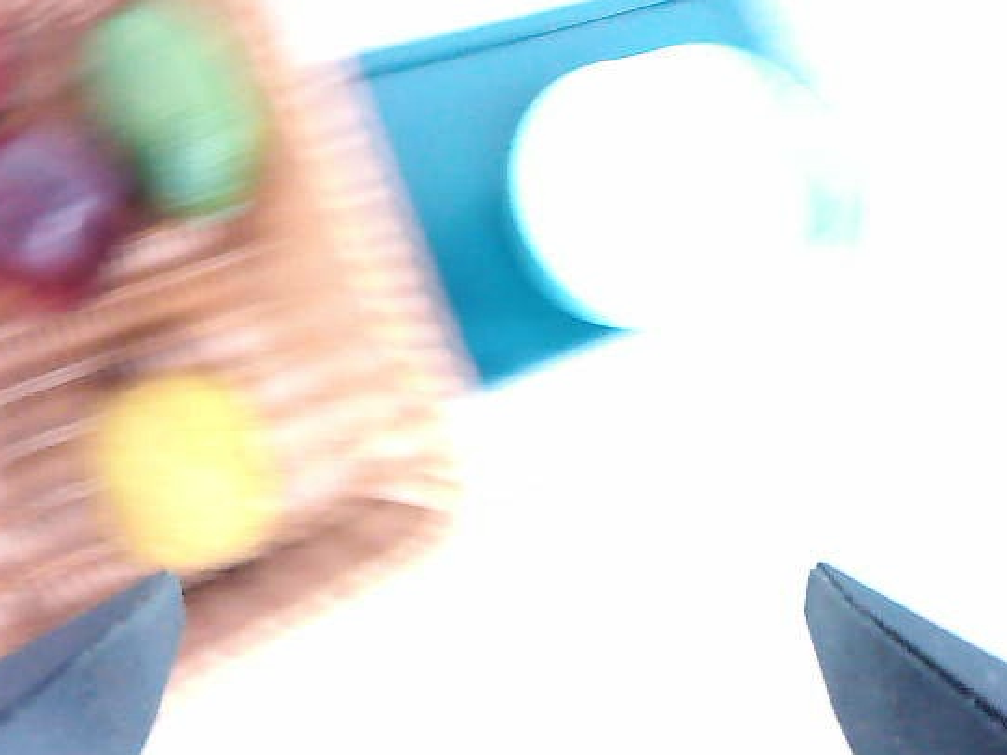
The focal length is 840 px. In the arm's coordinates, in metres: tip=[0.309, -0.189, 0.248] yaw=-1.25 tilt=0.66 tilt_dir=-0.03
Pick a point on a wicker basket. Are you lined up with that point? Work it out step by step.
Wicker basket: pixel (300, 298)
Where the gripper would land, going straight down: (352, 603)
Error right in the image ≈ -0.028 m
Error up in the image ≈ 0.120 m
Image right, in the arm's axes = (cos(yaw), sin(yaw)) = (cos(-1.25), sin(-1.25)) = (0.315, -0.949)
Image up, in the arm's axes = (-sin(yaw), cos(yaw)) = (0.949, 0.315)
Move = error right * image right + error up * image up = -0.028 * (0.315, -0.949) + 0.120 * (0.949, 0.315) = (0.105, 0.064) m
New position = tip + move = (0.309, -0.189) + (0.105, 0.064) = (0.414, -0.125) m
Length of the move = sqrt(0.105^2 + 0.064^2) = 0.123 m
Lined up (within 0.02 m)? 0.123 >= 0.02, so no
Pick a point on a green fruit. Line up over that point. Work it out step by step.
Green fruit: pixel (171, 90)
Where the gripper would land, going straight down: (352, 603)
Error right in the image ≈ -0.074 m
Error up in the image ≈ 0.169 m
Image right, in the arm's axes = (cos(yaw), sin(yaw)) = (cos(-1.25), sin(-1.25)) = (0.315, -0.949)
Image up, in the arm's axes = (-sin(yaw), cos(yaw)) = (0.949, 0.315)
Move = error right * image right + error up * image up = -0.074 * (0.315, -0.949) + 0.169 * (0.949, 0.315) = (0.137, 0.123) m
New position = tip + move = (0.309, -0.189) + (0.137, 0.123) = (0.446, -0.066) m
Length of the move = sqrt(0.137^2 + 0.123^2) = 0.184 m
Lined up before moving (within 0.02 m)? 0.184 >= 0.02, so no
